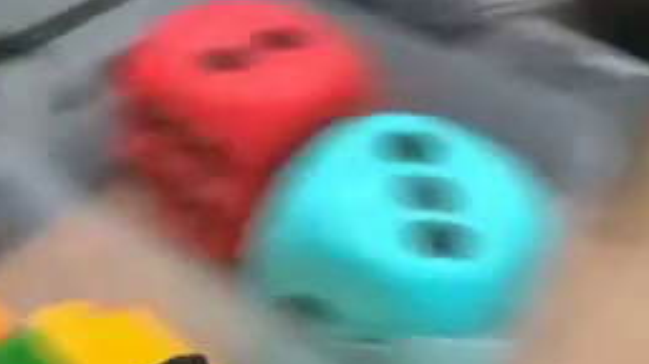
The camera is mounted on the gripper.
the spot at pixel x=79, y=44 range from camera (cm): 32.2
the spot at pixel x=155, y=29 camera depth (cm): 32.9
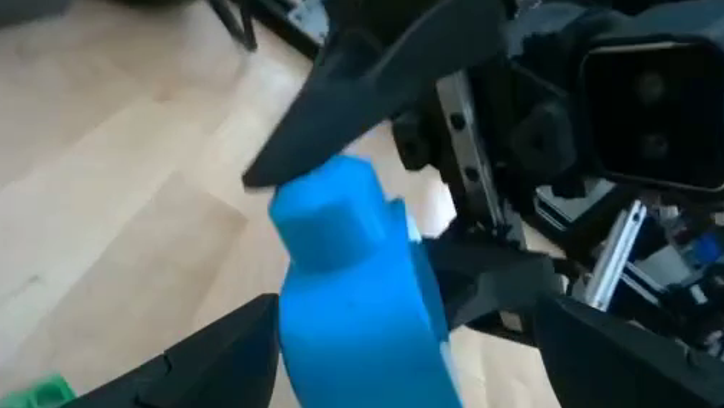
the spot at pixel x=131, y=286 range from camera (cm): 19.6
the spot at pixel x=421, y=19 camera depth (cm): 12.0
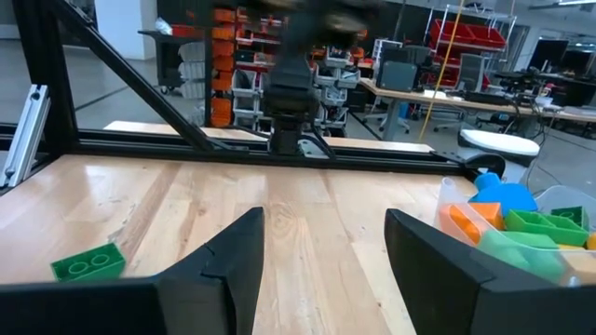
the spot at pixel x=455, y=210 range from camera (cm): 33.2
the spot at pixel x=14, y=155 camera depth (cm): 39.2
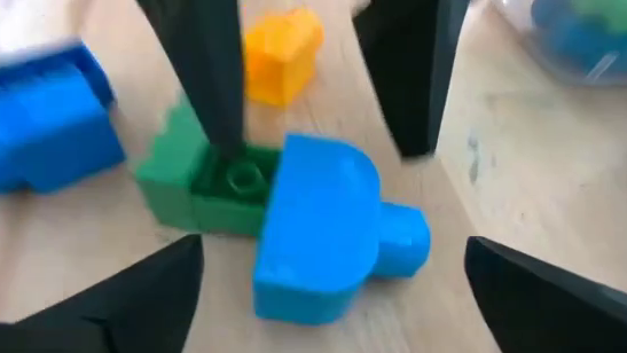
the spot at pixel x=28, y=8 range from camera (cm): 24.0
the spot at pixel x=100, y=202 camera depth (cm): 15.3
